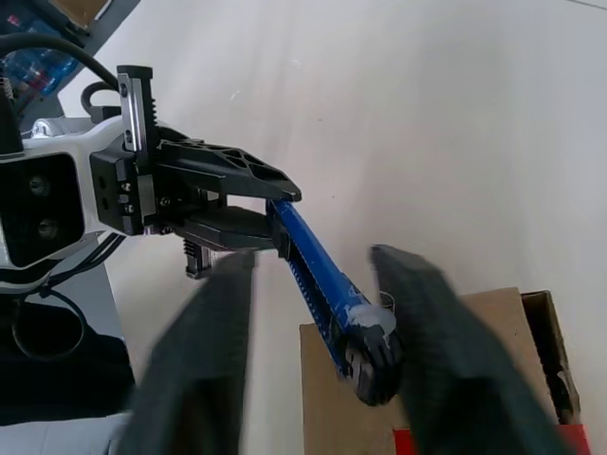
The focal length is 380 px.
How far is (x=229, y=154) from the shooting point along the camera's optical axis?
0.158 m

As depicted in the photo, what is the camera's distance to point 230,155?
157 millimetres

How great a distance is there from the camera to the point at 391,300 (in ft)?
0.272

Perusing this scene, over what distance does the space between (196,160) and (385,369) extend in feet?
0.387

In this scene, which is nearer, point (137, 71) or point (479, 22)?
point (137, 71)

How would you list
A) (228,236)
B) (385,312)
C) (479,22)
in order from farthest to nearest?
(479,22) > (228,236) > (385,312)

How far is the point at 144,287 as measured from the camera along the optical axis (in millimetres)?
330

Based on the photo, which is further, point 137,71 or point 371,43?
point 371,43

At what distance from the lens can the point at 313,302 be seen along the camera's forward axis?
0.355ft

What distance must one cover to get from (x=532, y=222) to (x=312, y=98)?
7.41 inches

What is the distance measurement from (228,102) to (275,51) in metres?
0.065

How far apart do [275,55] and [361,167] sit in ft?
0.537

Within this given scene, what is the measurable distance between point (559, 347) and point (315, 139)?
207 millimetres

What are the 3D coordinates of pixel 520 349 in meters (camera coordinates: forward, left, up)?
(0.121, -0.073, -0.040)

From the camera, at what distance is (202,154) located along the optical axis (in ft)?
0.509

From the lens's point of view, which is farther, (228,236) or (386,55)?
(386,55)

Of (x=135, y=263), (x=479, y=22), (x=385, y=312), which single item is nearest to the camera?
(x=385, y=312)

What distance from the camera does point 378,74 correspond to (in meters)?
0.279

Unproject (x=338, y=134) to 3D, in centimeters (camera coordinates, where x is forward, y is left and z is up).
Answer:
(27.9, -3.0, 6.9)

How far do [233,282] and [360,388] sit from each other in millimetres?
34

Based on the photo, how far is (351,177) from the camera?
25.9 cm

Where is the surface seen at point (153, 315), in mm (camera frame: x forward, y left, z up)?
(312, 121, -74)

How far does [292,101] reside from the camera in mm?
316
